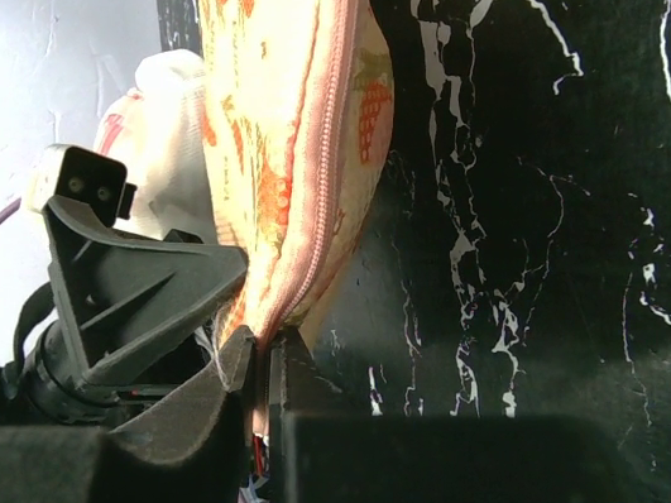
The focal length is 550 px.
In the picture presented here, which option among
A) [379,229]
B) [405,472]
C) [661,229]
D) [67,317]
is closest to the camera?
[405,472]

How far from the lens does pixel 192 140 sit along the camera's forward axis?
1.202 feet

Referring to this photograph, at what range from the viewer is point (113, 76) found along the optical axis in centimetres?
70.9

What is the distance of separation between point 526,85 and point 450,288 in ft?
0.26

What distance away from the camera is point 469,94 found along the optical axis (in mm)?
196

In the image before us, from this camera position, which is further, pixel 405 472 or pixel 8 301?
pixel 8 301

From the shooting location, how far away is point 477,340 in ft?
0.67

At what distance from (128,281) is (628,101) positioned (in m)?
0.19

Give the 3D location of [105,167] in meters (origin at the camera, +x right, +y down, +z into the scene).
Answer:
(-0.132, -0.048, 0.307)

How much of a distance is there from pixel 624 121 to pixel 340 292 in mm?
183

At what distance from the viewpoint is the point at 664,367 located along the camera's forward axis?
0.14 meters

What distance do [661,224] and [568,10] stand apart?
0.210 ft

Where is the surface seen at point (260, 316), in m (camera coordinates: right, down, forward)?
(-0.018, 0.016, 0.133)

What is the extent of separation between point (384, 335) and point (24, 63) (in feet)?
2.09

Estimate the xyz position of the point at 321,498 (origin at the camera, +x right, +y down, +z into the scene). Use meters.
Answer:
(-0.001, 0.019, 0.041)

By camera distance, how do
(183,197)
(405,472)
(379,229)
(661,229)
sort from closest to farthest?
(405,472) < (661,229) < (379,229) < (183,197)

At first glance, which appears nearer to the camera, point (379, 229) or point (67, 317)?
point (67, 317)

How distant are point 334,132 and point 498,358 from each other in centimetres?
11.2

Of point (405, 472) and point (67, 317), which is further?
point (67, 317)

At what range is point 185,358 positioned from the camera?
256 millimetres

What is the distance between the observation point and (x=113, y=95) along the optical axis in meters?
0.71

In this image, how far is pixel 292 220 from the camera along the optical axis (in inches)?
4.90

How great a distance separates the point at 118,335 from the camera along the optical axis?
8.60 inches
